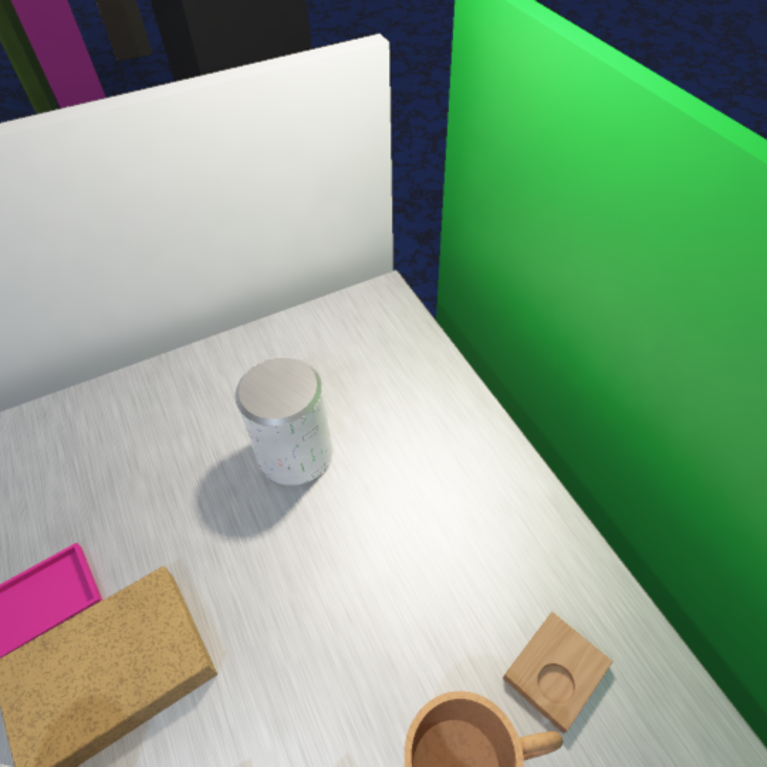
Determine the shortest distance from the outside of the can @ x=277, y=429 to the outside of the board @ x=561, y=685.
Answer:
24 centimetres
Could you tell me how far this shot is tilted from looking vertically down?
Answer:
38°
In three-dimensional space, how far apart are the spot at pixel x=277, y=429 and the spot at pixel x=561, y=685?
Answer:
30 centimetres
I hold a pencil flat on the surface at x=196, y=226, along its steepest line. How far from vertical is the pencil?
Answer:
0°
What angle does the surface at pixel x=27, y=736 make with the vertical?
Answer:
90°
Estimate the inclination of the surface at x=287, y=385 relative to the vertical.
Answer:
90°
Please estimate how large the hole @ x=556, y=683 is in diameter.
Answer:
3 centimetres
